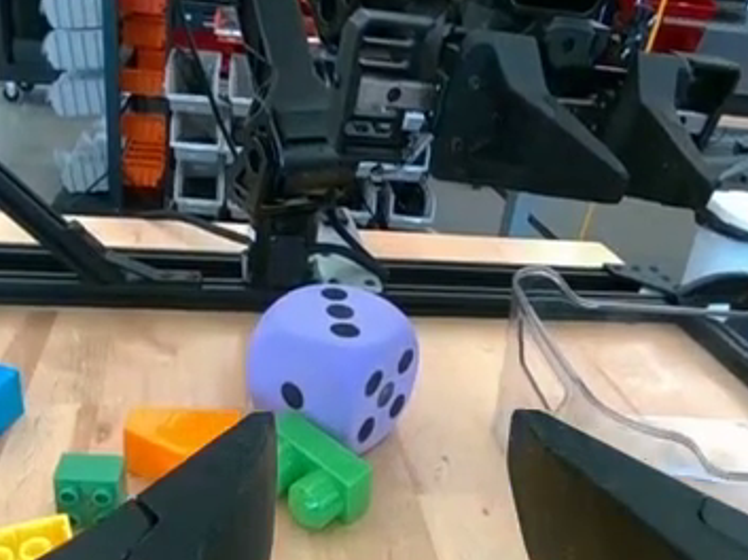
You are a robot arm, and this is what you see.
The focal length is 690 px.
Hauling the purple die at pixel [333, 338] over to the green brick at pixel [90, 474], which side of the purple die at pixel [333, 338] is the leading side, right or left?
left
If the photo is flipped horizontally, on which side of the green brick at pixel [90, 474] would the purple die at pixel [333, 338] appear: left or right?
left
Would the NumPy slice img[:, :img.shape[1] // 2] include the orange brick at pixel [168, 433]?
yes
